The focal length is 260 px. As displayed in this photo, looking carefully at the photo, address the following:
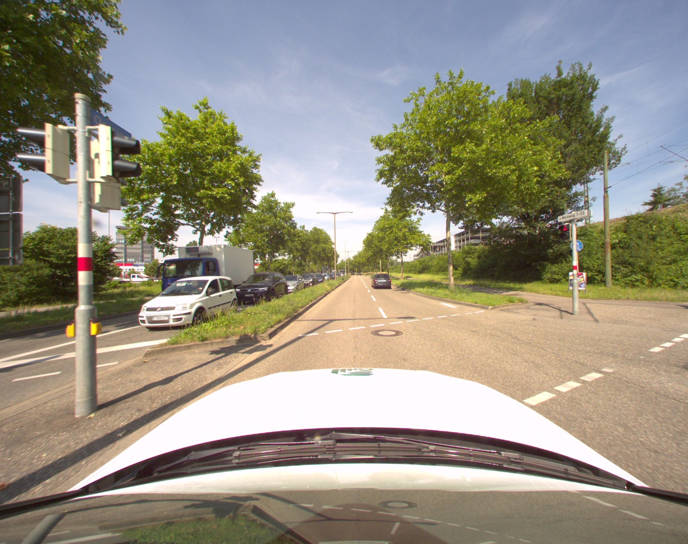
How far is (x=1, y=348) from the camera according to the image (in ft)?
19.3

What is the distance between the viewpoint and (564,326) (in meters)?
6.90

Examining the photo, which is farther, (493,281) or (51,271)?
(493,281)

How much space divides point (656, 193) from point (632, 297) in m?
51.8

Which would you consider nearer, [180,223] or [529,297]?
[529,297]

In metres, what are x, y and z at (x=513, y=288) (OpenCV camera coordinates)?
(11.53, 1.26, 18.03)

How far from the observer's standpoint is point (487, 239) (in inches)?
895

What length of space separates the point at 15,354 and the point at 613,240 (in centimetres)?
2785

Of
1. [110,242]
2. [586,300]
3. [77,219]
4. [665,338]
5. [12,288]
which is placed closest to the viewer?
[77,219]

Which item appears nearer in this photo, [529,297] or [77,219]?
[77,219]

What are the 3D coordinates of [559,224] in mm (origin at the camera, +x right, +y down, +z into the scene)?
(18658, -3990, 22843)

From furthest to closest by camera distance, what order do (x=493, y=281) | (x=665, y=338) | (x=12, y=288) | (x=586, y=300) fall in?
(x=493, y=281)
(x=12, y=288)
(x=586, y=300)
(x=665, y=338)

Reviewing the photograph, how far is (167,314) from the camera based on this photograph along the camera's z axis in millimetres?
7062

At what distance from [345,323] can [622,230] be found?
2258cm

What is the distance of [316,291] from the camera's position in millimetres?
15339

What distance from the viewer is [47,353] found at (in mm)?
5148

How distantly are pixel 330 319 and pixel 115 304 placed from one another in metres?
11.3

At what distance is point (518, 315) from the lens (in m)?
8.66

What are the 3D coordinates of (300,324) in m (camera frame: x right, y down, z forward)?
(-1.37, 1.51, 7.36)

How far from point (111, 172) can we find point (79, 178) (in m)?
0.43

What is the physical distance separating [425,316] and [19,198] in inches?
563

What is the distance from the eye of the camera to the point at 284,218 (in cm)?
3291

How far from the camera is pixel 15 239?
8.73 metres
